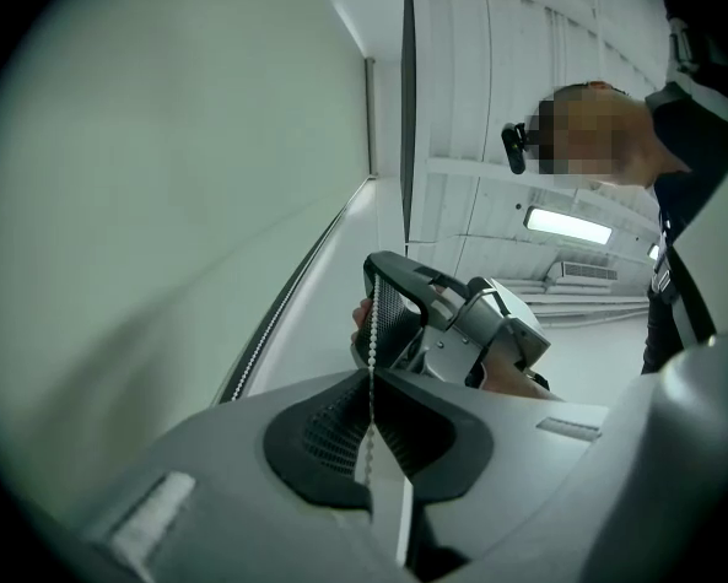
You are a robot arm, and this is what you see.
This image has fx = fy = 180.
Q: What is the true 3D distance from the surface at (404, 156) to the surface at (513, 273), in cm? Leave out the unit.
A: 169.6
Q: please estimate depth for the surface at (404, 156)
Answer in cm. Leave out the unit.
A: 108.2
Q: the camera and the surface at (241, 179) less than 30 centimeters apart? Write 1 for yes and 0 for no.
A: 1
Q: camera to the surface at (485, 266) distance pls
Answer in cm. Leave out the unit.
A: 175.9
Q: Depth to the surface at (381, 195), please. Answer in cm. Leave out the unit.
A: 79.9
Q: Would you say the surface at (513, 273) is behind the surface at (241, 372), depth-wise, from the camera's view? Write 1 for yes and 0 for no.
A: 1
Q: Quick sanity check: the surface at (465, 211) more than 300 centimeters out from the camera? Write 1 for yes and 0 for no.
A: 0
